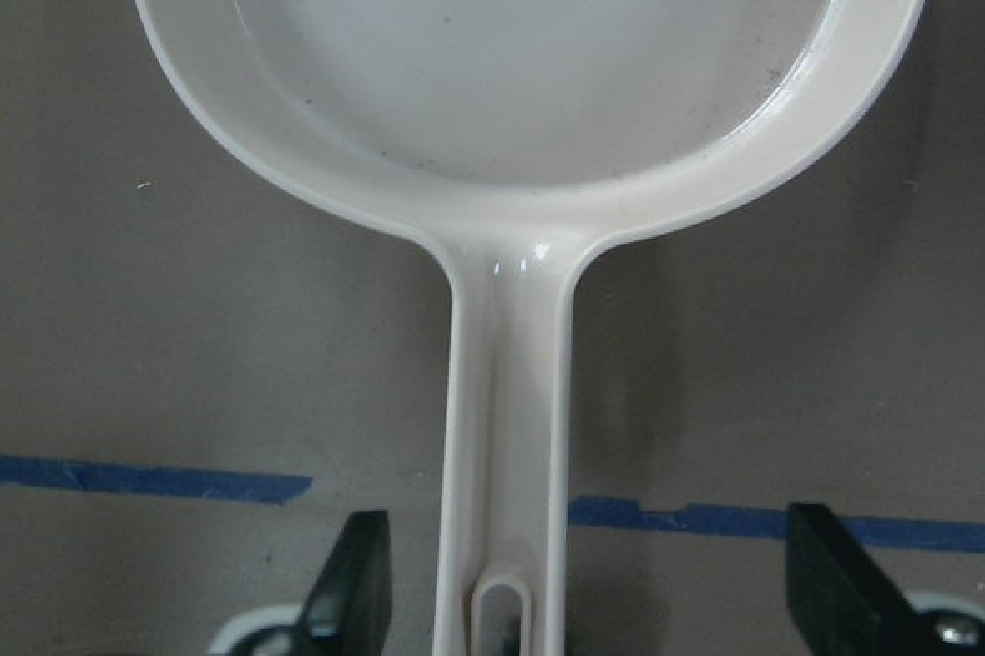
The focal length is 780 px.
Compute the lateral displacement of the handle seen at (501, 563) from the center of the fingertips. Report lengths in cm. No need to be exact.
2 cm left or so.
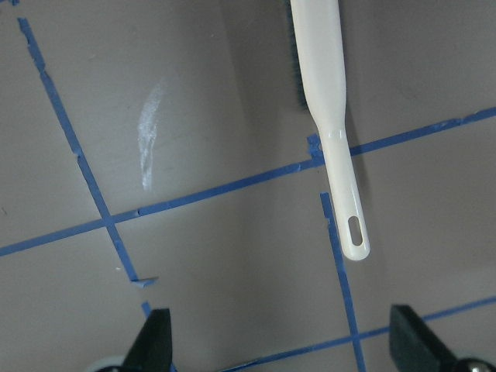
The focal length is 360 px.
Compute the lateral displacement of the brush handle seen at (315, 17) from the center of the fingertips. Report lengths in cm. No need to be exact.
4 cm right or so.
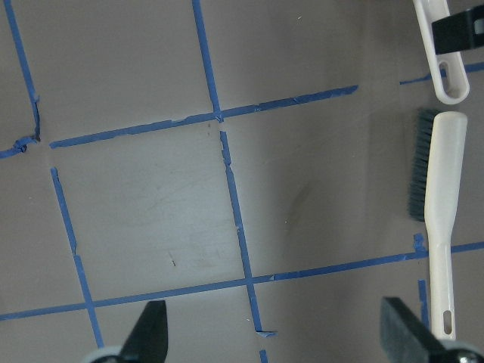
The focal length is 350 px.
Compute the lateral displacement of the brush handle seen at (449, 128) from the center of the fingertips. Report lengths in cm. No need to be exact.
22 cm right or so.
